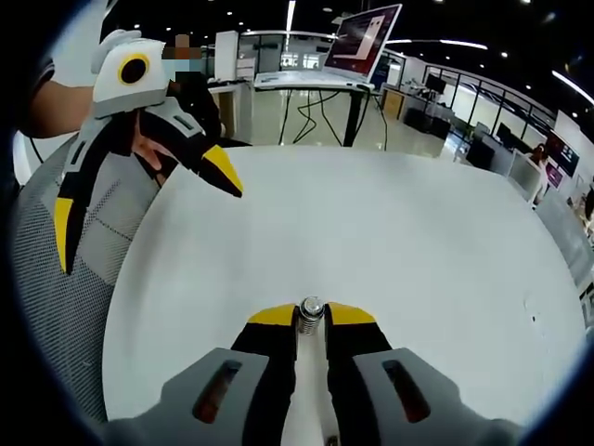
Find the real distance, not the image one, between the white table at (399, 242) and pixel (455, 296). (Unit: millimeters)
=> It comes to 102 millimetres.
Estimate the camera's range to the white table at (399, 242). (Unit: millimeters)
=> About 225 millimetres.
Using depth, how far is pixel (230, 290) from the small upright spring at (311, 321)? (Unit: millimeters)
=> Somewhere around 88 millimetres.
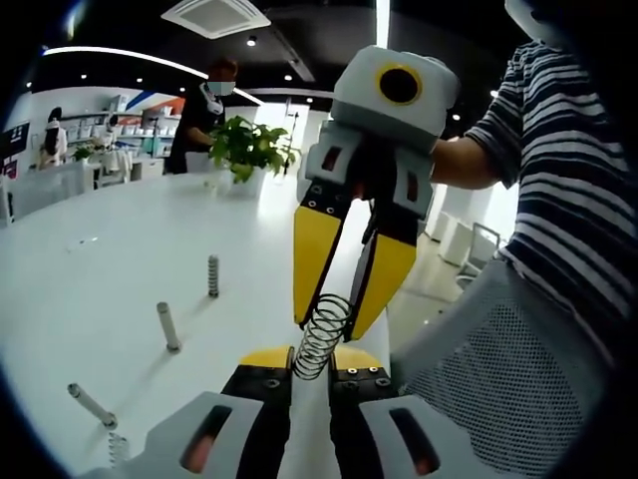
Find the real distance, not the image one, between the bare pin at (168, 326) and the spring at (321, 337). (Unit: millimeters)
=> It comes to 153 millimetres.
Estimate the camera's range to the bare pin at (168, 326). (Unit: millimeters)
=> About 143 millimetres.
Using depth, how far is pixel (407, 331) from pixel (441, 232)? (Unit: millimeters)
=> Somewhere around 3612 millimetres.
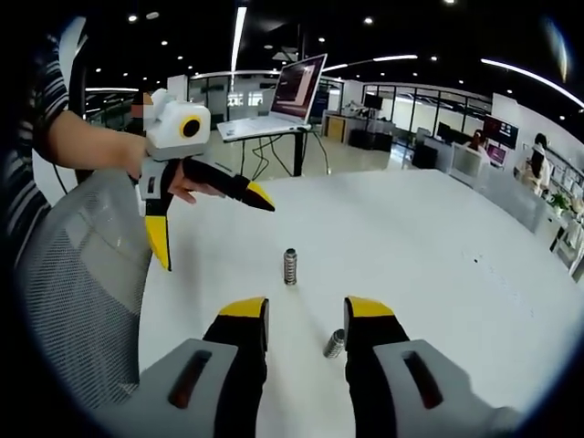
Find the real distance, not the image one, between pixel (221, 248) and the sprung pin at (335, 343). (Unit: millimeters)
=> It comes to 233 millimetres.
Estimate the camera's range to pixel (221, 248). (Unit: millimeters)
=> About 300 millimetres.
Using depth, how far is pixel (192, 286) from pixel (459, 215)? (Unit: millimeters)
=> Somewhere around 675 millimetres.
